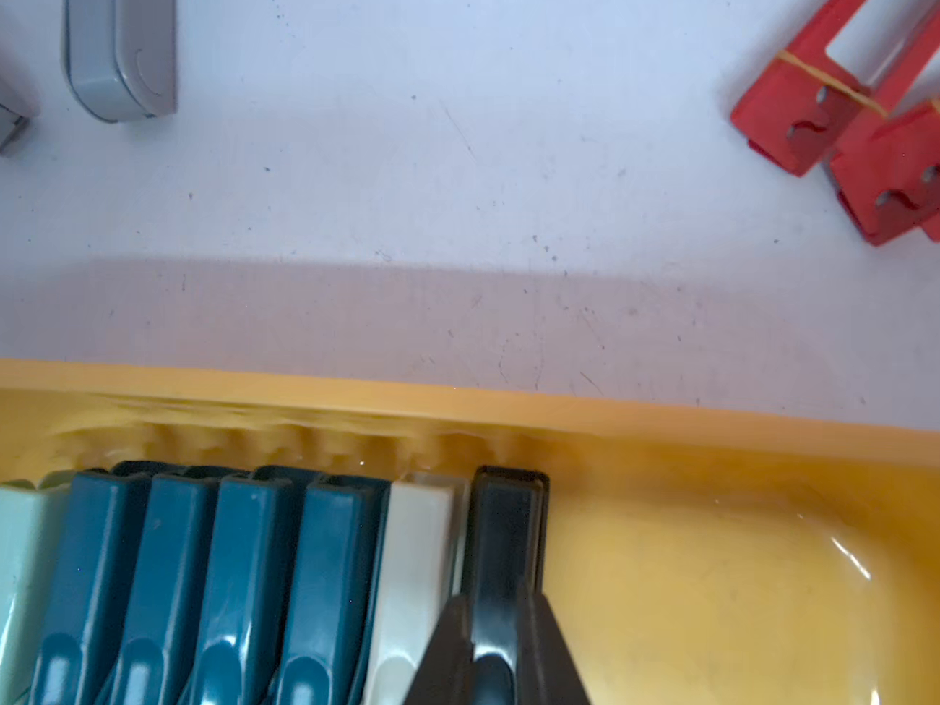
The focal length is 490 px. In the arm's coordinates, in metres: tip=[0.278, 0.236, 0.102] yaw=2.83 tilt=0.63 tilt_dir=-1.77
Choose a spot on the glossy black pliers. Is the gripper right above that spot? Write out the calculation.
Glossy black pliers: pixel (504, 511)
Spot straight below the gripper: (537, 553)
Offset right in the picture ~ -0.010 m
Offset up in the picture ~ 0.011 m
Picture right, in the arm's axes = (cos(yaw), sin(yaw)) = (cos(2.83), sin(2.83)) = (-0.952, 0.307)
Picture up, in the arm's axes = (-sin(yaw), cos(yaw)) = (-0.307, -0.952)
Move = offset right * picture right + offset up * picture up = -0.010 * (-0.952, 0.307) + 0.011 * (-0.307, -0.952) = (0.006, -0.014) m
Goal = tip + move = (0.278, 0.236) + (0.006, -0.014) = (0.284, 0.222) m
Length of the move = sqrt(0.006**2 + (-0.014)**2) = 0.015 m
Lined up (within 0.02 m)? 0.015 < 0.02, so yes
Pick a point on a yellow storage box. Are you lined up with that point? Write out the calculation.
Yellow storage box: pixel (881, 454)
Spot straight below the gripper: (537, 553)
Offset right in the picture ~ 0.082 m
Offset up in the picture ~ 0.030 m
Picture right, in the arm's axes = (cos(yaw), sin(yaw)) = (cos(2.83), sin(2.83)) = (-0.952, 0.307)
Picture up, in the arm's axes = (-sin(yaw), cos(yaw)) = (-0.307, -0.952)
Move = offset right * picture right + offset up * picture up = 0.082 * (-0.952, 0.307) + 0.030 * (-0.307, -0.952) = (-0.087, -0.003) m
Goal = tip + move = (0.278, 0.236) + (-0.087, -0.003) = (0.191, 0.233) m
Length of the move = sqrt((-0.087)**2 + (-0.003)**2) = 0.087 m
Lined up (within 0.02 m)? 0.087 >= 0.02, so no
